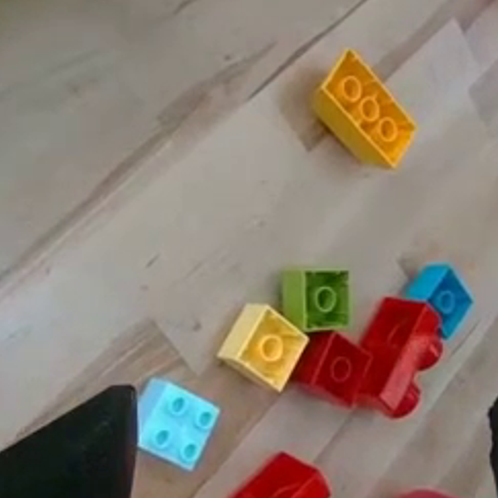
the yellow block located at (267, 341) real width - 36 millimetres
estimated depth of the yellow block located at (267, 341) - 331 millimetres
sensor-to-light-blue block located at (175, 417) distance - 303 millimetres
